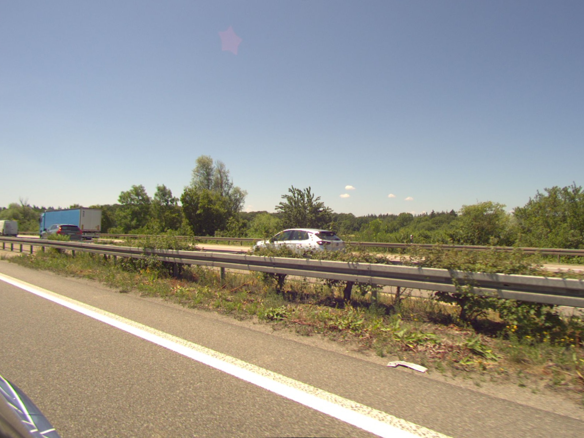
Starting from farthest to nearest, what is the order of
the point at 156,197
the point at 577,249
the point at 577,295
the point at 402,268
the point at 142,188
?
the point at 142,188 > the point at 156,197 > the point at 577,249 > the point at 402,268 > the point at 577,295

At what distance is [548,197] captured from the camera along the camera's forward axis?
23.6 metres

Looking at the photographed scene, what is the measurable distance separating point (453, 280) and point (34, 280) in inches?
418

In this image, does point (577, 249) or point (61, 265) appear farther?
point (577, 249)

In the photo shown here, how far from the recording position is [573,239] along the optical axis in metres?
20.9

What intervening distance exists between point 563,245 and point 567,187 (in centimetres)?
518

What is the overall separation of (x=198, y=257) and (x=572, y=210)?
23.6 metres

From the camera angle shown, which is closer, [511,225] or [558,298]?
[558,298]

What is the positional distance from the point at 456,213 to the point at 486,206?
2099mm

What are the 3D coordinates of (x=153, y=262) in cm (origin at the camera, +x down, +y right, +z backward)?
(113, -366, -980)

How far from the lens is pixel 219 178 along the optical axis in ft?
173

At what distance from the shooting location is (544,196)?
81.5ft

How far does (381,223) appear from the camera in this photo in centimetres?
3227

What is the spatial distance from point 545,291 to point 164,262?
8.23 meters

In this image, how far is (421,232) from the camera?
92.8 ft

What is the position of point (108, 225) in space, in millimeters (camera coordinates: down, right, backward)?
(768, -22978, -46780)

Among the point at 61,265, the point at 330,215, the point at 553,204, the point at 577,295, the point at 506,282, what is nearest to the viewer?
the point at 577,295

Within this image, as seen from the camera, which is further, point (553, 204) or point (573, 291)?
point (553, 204)

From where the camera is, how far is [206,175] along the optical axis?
176 feet

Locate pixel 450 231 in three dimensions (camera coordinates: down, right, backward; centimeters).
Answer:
(85, 1121, -2539)

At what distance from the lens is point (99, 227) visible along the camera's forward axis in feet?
151

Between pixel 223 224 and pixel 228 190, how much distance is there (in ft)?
26.0

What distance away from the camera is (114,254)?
11420mm
